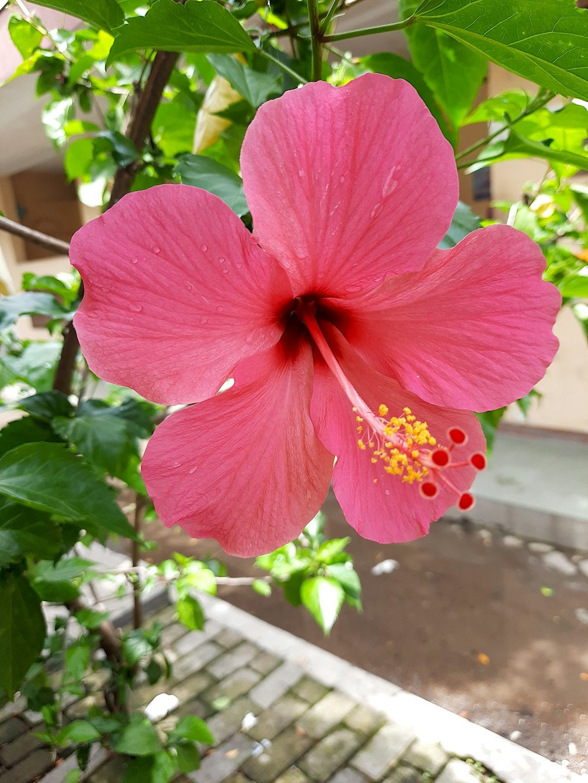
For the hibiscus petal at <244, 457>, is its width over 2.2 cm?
Yes

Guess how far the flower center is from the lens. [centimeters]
About 21.8 cm

